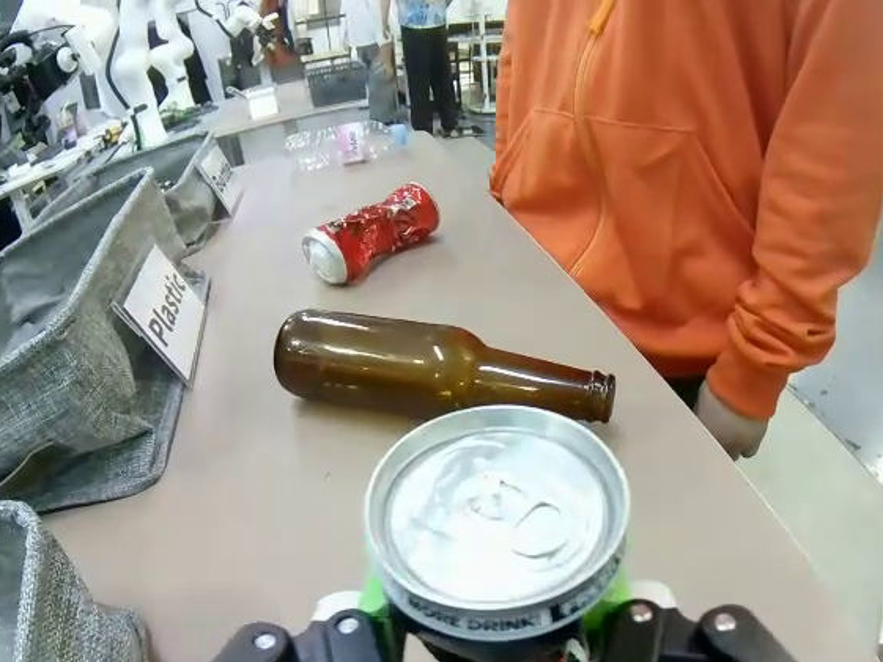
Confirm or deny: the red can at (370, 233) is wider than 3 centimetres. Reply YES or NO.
YES
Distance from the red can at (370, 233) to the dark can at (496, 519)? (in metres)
0.404 metres
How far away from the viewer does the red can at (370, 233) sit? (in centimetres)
46.2 centimetres
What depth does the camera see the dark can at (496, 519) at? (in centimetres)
10.4 centimetres
